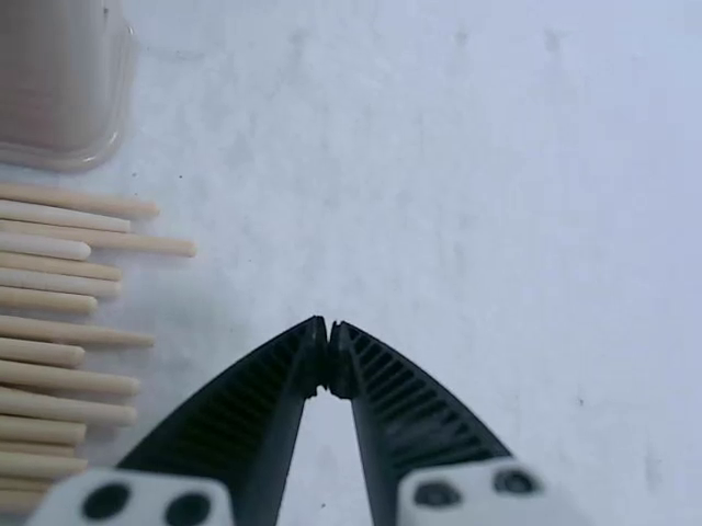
Question: Tell me the distance between pixel <601, 67> and pixel <179, 53>. (in cm) No need to be exact. Format: JSON
Answer: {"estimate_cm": 23}

Question: In three-dimensional space, how far apart are pixel <56, 46> and pixel <298, 270> in cm? No need to be exact. Format: JSON
Answer: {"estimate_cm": 10}

Question: How far off is pixel <562, 471> from pixel <30, 379> in cm? No need to be exact. Format: JSON
Answer: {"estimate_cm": 18}

Question: How far is pixel <298, 270> from where the picture was taken in cm? No need to be exact. Format: JSON
Answer: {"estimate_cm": 18}

